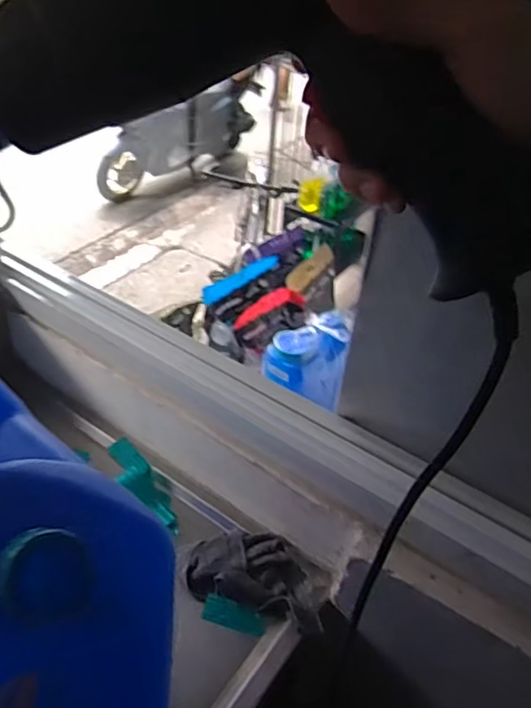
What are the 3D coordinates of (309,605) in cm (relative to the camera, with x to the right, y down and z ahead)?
(4.8, 27.8, 63.9)

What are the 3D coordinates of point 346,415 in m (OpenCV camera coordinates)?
(0.091, 0.070, 0.658)

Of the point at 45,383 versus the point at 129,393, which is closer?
the point at 129,393

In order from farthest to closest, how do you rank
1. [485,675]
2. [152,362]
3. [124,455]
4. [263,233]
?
[263,233] > [124,455] > [152,362] > [485,675]

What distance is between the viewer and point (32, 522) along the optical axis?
0.898 feet

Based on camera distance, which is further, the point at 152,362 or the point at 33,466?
the point at 152,362

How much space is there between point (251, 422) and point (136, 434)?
0.205 meters

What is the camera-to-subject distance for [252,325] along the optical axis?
1.837 m

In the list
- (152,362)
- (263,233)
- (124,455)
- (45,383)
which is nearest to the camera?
(152,362)

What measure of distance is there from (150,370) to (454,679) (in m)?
0.470

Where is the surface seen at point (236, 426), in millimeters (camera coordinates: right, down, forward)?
(-34, 83, 668)

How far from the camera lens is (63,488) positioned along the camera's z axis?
286 mm

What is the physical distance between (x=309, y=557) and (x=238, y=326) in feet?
3.824

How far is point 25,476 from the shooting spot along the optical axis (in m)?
0.276

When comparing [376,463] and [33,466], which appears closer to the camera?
[33,466]

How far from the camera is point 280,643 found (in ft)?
1.996

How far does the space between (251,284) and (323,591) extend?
144.1cm

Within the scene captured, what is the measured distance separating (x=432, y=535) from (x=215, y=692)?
11.01 inches

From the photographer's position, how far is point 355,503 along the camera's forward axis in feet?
1.989

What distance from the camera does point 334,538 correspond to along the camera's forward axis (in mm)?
641

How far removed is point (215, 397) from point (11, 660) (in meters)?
0.427

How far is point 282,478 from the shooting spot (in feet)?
2.144

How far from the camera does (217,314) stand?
191.8 cm
